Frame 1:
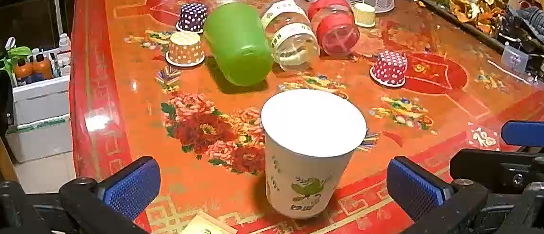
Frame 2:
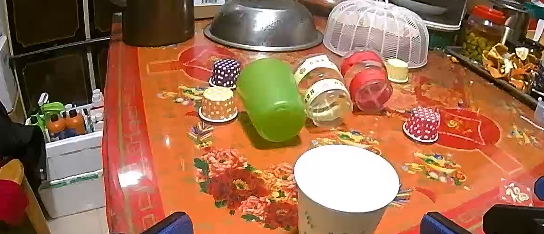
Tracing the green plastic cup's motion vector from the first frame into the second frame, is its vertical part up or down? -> Down.
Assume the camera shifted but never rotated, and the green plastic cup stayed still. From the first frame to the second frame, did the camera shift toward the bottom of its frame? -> No.
